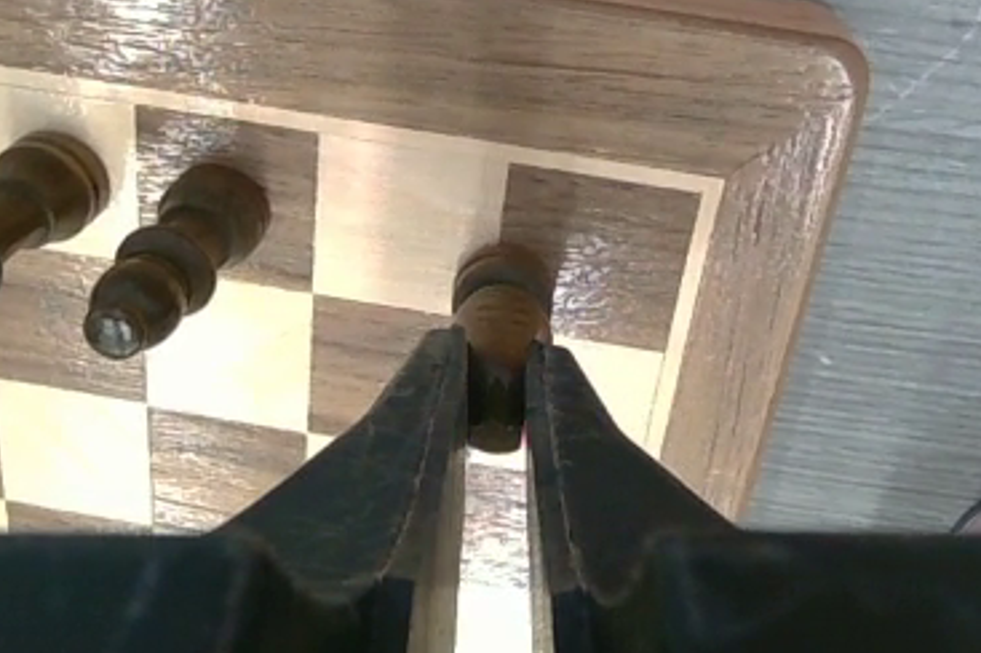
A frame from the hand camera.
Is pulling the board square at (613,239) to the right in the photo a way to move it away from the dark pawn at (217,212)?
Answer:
Yes.
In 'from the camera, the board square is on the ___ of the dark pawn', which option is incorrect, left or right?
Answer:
Left.
